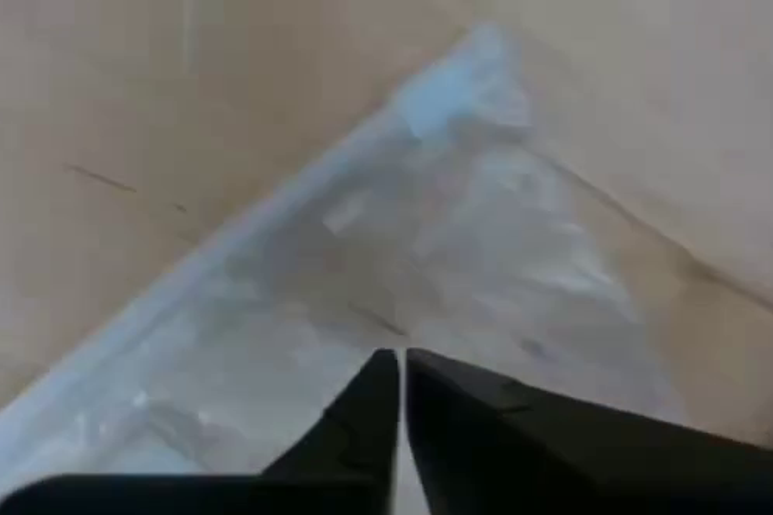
How far forward along the tool axis does the plastic bag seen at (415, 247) sit relative to the gripper's fingertips? Answer in cm. Reply in plain English.
Answer:
In the gripper's forward direction, the gap from the tips to the plastic bag measures 1.0 centimetres.
In the wrist view, how should the gripper be shifted to sit in line with the plastic bag? Answer in cm. Reply in plain English.
Answer:
Lining up the fingers on the plastic bag means moving them 0.4 centimetres right and 2.4 centimetres up.
